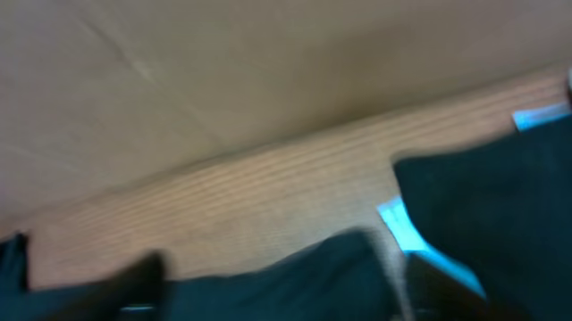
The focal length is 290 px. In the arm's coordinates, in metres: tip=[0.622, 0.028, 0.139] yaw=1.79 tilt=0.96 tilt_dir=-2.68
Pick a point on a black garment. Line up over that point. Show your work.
Black garment: at (487, 193)
Spot straight below the gripper: (346, 292)
Offset right in the image: about 0.108 m
Offset up in the image: about 0.061 m
Image right, in the arm's axes = (cos(yaw), sin(yaw)) = (cos(1.79), sin(1.79)) = (-0.217, 0.976)
Image up, in the arm's axes = (-sin(yaw), cos(yaw)) = (-0.976, -0.217)
Move = offset right * image right + offset up * image up = 0.108 * (-0.217, 0.976) + 0.061 * (-0.976, -0.217) = (-0.083, 0.092) m
Goal = tip + move = (0.622, 0.028) + (-0.083, 0.092) = (0.539, 0.120) m
Distance to move = sqrt((-0.083)^2 + 0.092^2) = 0.124 m
Lined up already (within 0.02 m)? 0.124 >= 0.02, so no
